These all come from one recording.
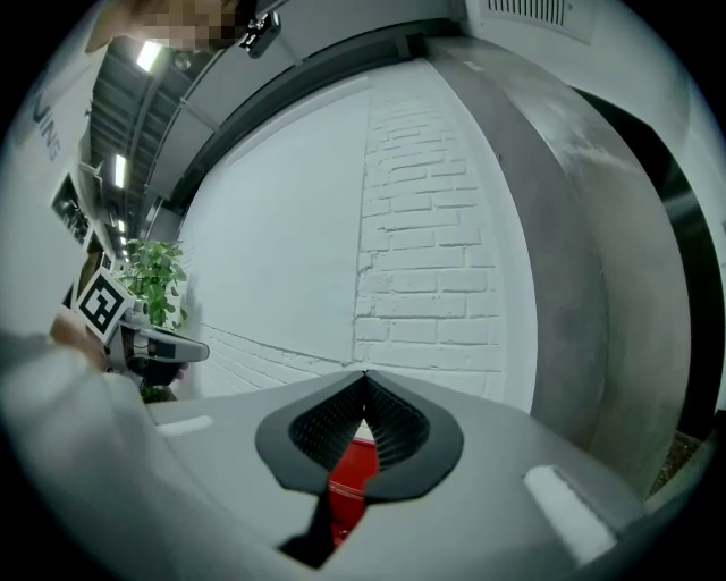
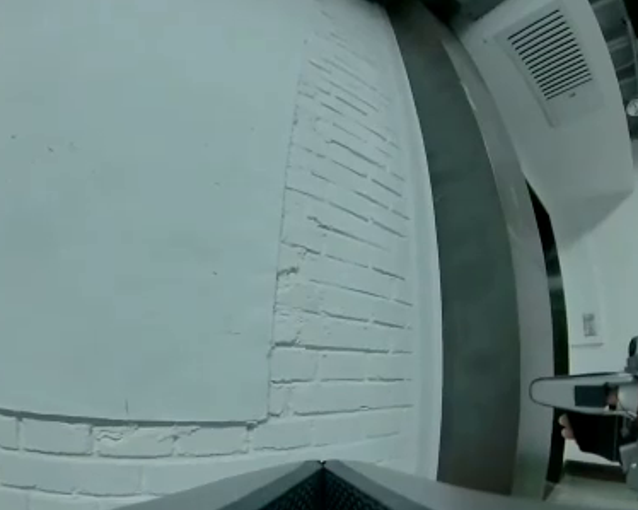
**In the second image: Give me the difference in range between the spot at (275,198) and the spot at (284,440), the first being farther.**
By about 14.2 cm.

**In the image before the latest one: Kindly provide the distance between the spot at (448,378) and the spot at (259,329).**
roughly 66.2 cm

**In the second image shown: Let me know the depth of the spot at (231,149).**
Maybe 48.3 cm.

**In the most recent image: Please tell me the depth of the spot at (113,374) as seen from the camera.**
Depth: 26.7 cm.

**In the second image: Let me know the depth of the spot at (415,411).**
The depth is 52.5 cm.

